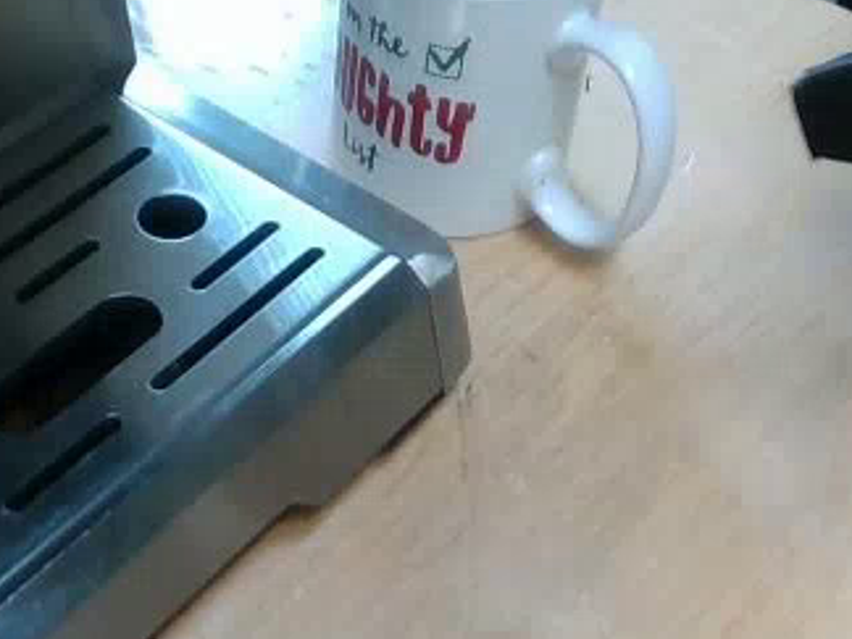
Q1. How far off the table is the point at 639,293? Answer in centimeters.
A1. 0.0 cm.

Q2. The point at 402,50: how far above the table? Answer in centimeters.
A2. 7.0 cm.

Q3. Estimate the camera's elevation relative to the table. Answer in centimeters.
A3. 34.6 cm.

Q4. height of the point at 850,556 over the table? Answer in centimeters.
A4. 0.0 cm.

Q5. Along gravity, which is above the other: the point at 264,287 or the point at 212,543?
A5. The point at 264,287.

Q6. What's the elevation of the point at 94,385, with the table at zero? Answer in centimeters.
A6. 5.1 cm.

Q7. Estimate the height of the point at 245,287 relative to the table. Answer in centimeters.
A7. 5.7 cm.

